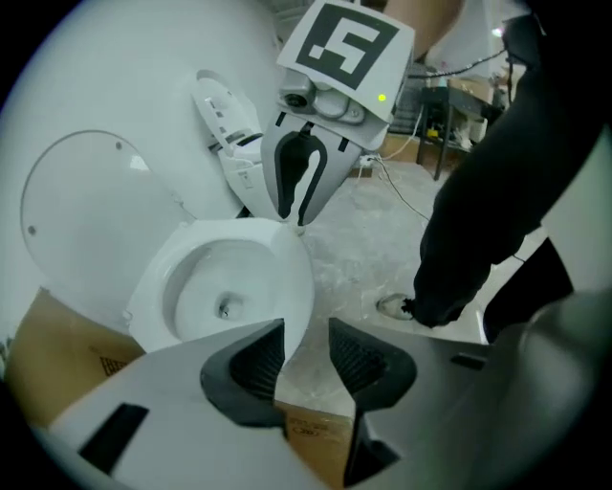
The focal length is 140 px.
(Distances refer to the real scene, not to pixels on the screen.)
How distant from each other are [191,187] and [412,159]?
6.542 ft

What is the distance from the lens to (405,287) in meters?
0.559

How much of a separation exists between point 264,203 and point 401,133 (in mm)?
1673

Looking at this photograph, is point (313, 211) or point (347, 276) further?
point (347, 276)

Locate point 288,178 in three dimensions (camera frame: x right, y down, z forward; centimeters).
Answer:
(-1.9, -7.8, 15.5)

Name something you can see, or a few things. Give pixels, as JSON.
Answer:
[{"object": "seat", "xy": [282, 278]}]

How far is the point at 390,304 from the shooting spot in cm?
50.8

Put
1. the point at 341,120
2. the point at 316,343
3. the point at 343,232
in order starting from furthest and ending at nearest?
the point at 343,232, the point at 316,343, the point at 341,120

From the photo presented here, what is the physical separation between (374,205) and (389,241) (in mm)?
321

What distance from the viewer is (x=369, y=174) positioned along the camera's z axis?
1.138 m

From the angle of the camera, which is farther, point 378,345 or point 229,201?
point 229,201

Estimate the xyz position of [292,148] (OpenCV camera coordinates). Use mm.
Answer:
(-14, -105, 137)

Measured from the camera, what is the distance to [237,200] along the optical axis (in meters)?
0.937

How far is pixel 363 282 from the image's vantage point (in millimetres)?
616

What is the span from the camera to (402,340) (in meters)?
0.068

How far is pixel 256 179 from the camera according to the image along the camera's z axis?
0.707 metres

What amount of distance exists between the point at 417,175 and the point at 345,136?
1535 mm

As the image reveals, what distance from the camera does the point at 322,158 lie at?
0.406 ft
